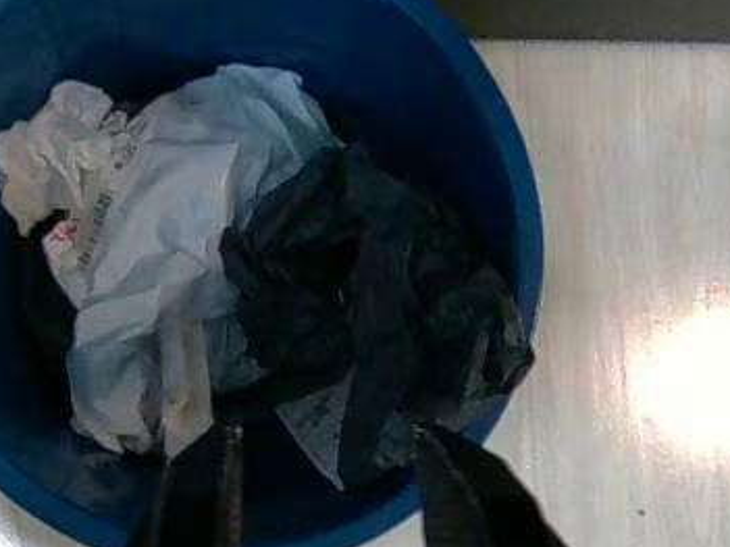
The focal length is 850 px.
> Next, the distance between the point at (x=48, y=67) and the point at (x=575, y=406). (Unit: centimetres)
45.1 centimetres
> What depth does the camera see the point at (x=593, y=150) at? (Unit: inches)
26.9 inches
